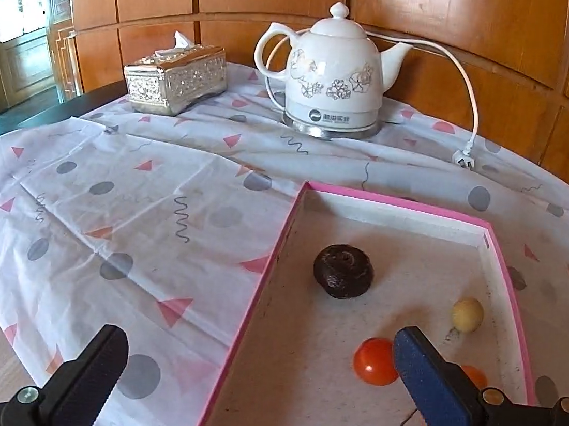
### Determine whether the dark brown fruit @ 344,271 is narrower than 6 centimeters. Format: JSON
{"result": true}

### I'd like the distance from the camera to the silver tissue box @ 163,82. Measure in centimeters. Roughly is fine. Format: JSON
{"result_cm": 45}

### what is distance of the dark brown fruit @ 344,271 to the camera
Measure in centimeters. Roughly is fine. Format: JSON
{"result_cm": 20}

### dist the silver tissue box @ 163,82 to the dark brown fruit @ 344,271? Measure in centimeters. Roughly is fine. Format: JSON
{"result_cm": 42}

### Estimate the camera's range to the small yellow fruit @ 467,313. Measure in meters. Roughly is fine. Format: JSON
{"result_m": 0.18}

